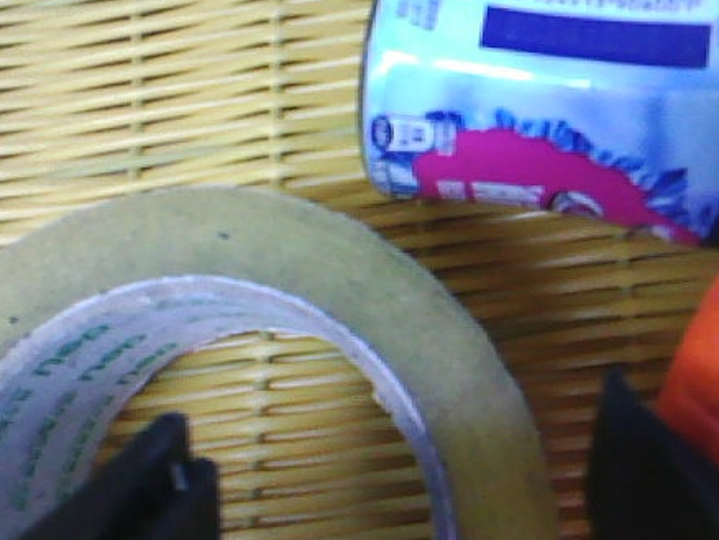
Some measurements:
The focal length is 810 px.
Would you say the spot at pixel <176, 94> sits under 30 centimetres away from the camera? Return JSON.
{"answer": true}

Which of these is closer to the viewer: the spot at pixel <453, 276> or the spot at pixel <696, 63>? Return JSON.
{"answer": "spot at pixel <696, 63>"}

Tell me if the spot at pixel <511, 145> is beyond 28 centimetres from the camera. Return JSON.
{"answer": false}

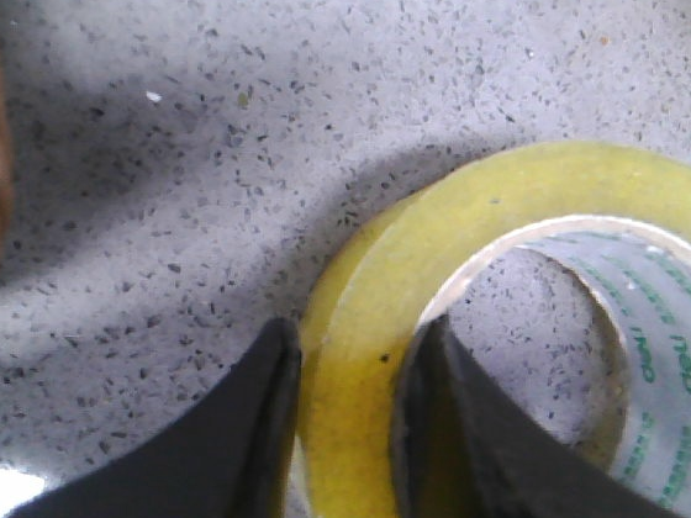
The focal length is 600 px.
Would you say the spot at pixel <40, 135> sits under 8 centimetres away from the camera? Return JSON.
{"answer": false}

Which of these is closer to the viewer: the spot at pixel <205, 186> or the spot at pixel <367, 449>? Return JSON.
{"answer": "spot at pixel <367, 449>"}

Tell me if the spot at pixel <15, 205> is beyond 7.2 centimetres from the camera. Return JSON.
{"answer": true}

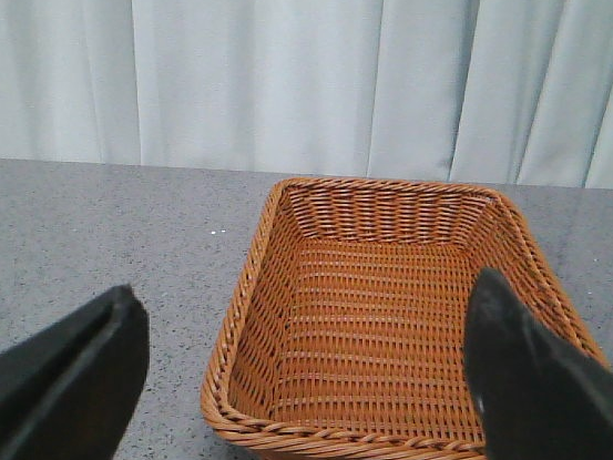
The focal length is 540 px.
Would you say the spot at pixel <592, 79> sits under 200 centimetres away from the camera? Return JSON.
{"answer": true}

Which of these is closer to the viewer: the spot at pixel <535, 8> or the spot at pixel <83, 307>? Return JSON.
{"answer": "spot at pixel <83, 307>"}

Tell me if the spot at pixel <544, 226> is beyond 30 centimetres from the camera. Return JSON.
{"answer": true}

